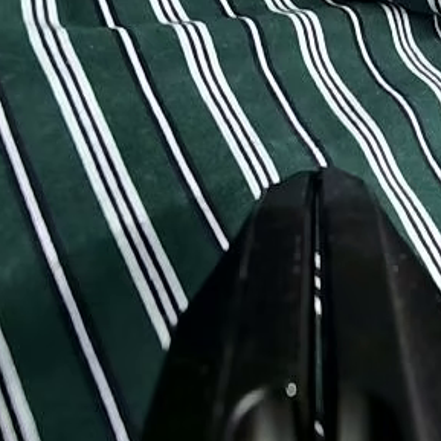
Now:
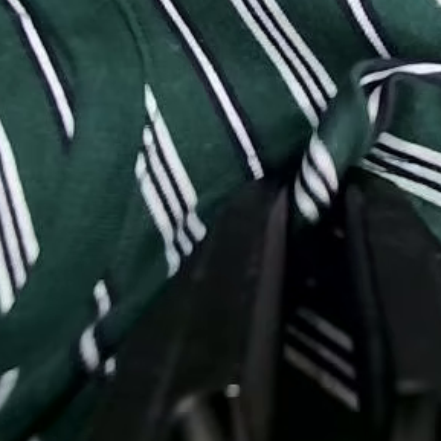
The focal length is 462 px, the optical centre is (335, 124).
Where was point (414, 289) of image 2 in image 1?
on the gripper
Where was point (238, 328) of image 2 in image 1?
on the gripper
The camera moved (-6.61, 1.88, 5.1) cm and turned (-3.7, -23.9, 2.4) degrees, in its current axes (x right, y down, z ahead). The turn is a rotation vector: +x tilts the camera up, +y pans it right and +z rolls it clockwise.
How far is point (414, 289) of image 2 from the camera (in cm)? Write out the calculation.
In image 1: it moves with the camera, so can't triangulate
Depth ≈ 6.5 cm
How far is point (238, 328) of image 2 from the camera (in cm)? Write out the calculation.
In image 1: it moves with the camera, so can't triangulate
Depth ≈ 6.0 cm
